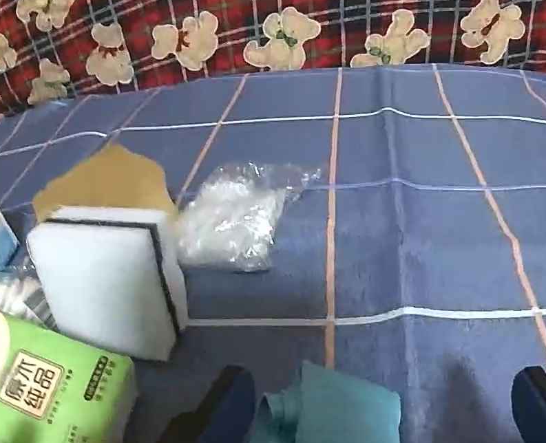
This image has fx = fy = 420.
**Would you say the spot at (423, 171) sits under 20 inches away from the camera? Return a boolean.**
true

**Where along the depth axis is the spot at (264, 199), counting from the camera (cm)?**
Its depth is about 19.8 centimeters.

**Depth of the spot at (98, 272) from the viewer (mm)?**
144 millimeters.

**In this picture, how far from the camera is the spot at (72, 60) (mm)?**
It's 407 millimeters away.

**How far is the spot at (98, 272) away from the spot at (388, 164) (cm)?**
Somewhere around 17.5 centimeters.

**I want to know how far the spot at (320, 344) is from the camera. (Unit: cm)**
Depth: 15.7 centimeters.

